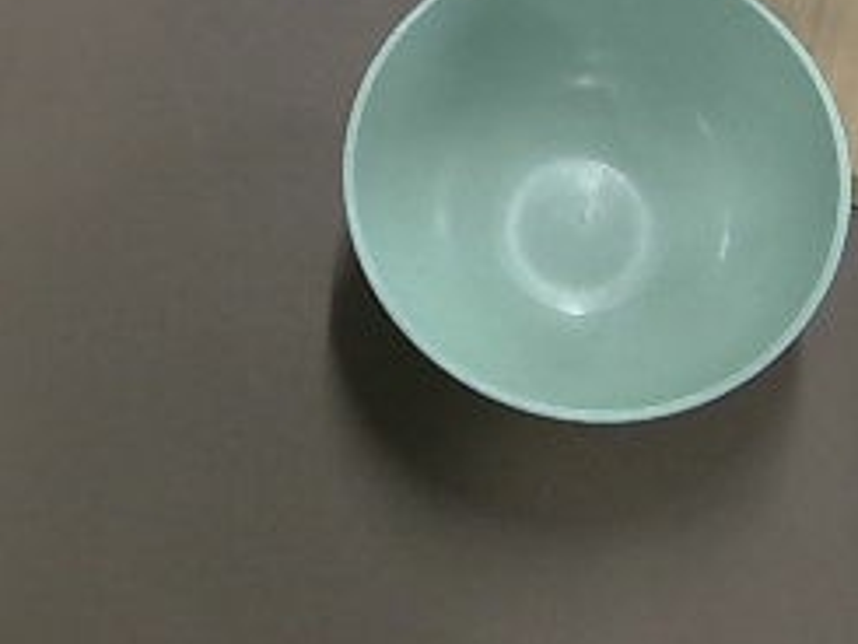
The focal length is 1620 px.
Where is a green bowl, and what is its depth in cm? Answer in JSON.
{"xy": [593, 155], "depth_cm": 48.0}
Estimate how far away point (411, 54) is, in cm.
45.0
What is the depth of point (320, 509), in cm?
46.1
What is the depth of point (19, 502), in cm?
46.6
